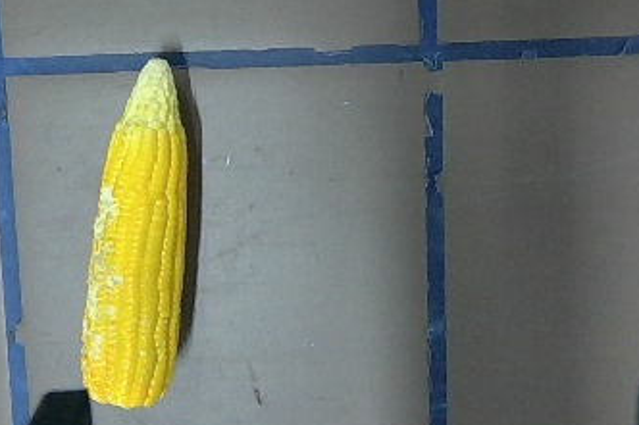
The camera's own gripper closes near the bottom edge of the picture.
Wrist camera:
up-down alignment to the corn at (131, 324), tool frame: 10 cm down
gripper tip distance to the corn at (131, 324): 32 cm
